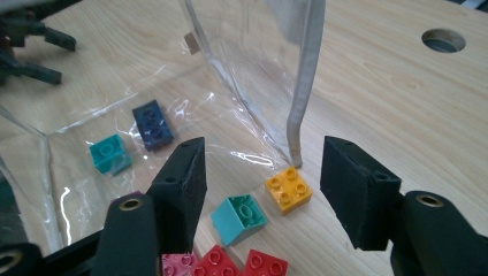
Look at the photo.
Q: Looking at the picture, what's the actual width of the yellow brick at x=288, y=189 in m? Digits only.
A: 0.031
